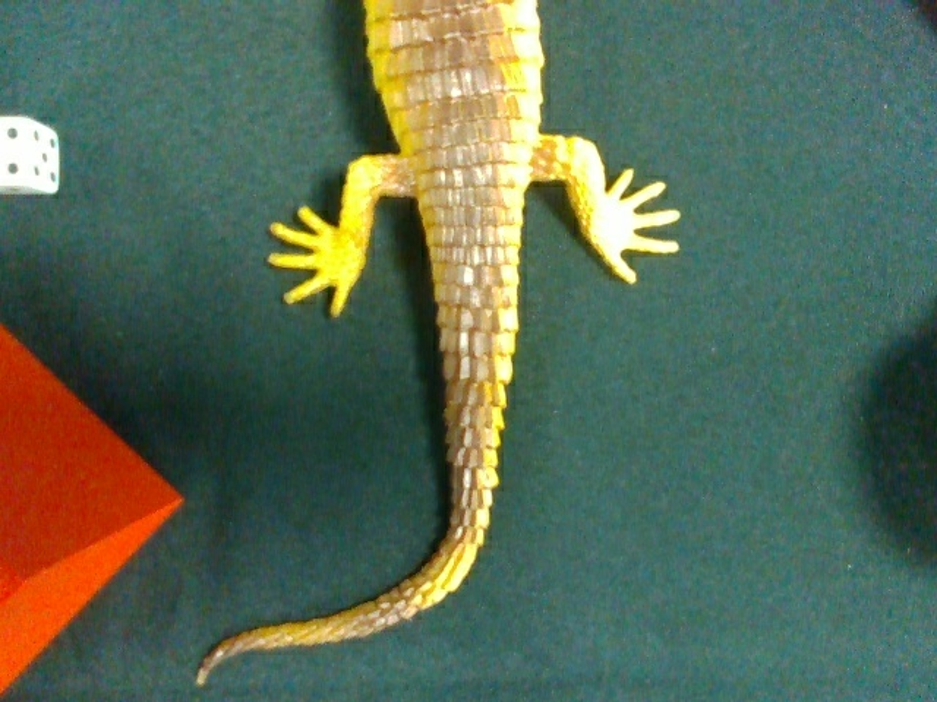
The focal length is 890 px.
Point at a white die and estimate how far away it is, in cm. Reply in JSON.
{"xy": [27, 154], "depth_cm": 21.7}
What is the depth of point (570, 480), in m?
0.231
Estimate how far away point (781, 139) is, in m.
0.230
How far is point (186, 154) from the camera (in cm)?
23.2
